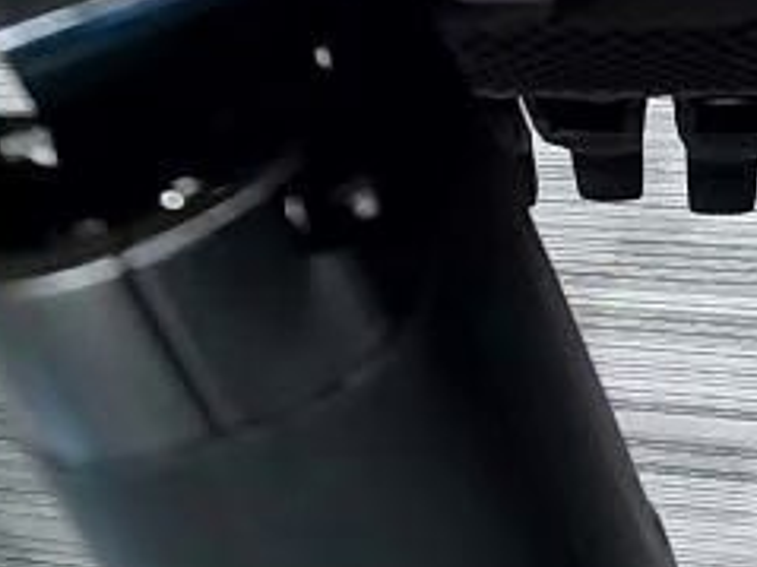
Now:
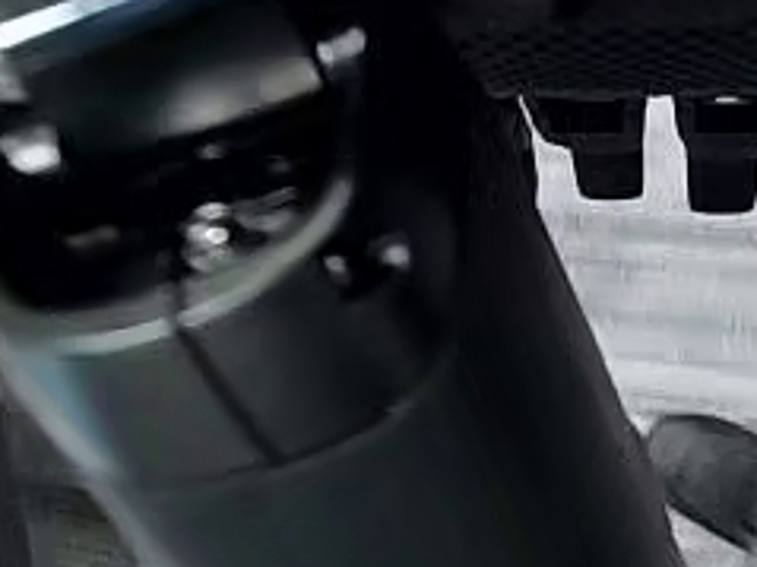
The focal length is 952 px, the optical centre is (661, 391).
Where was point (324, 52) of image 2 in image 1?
on the gripper
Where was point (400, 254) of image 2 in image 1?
on the gripper
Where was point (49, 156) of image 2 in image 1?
on the gripper
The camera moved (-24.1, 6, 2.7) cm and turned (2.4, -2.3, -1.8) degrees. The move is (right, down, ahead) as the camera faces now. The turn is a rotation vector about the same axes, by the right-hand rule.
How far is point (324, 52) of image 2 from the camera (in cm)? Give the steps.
Same point in image 1: it moves with the camera, so can't triangulate
Depth ≈ 5.2 cm
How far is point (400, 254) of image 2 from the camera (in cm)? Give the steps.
Same point in image 1: it moves with the camera, so can't triangulate
Depth ≈ 5.1 cm
